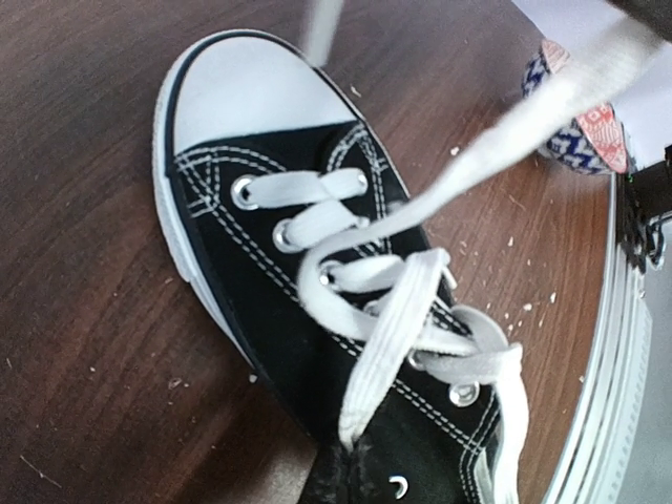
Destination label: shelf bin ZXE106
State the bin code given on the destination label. ZXE106
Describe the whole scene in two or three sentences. A black and white sneaker lies on a brown wood-grain tabletop scattered with small pale specks, and its white laces are partly threaded through metal eyelets. A loose lace stretches toward the upper right, where a dark object shows at the edge of the view. Behind it are a patterned red, white and blue object near the table's edge and some dark items beyond.
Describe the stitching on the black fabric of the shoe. It is white stitching in double dashed lines.
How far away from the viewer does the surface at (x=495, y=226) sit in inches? around 7.7 in
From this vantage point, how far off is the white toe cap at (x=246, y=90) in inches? around 4.0 in
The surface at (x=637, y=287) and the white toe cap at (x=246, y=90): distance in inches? around 15.7 in
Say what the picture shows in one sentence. A black canvas sneaker with white laces sits on a dark brown wood-grain surface, with one lace being pulled up toward the camera.
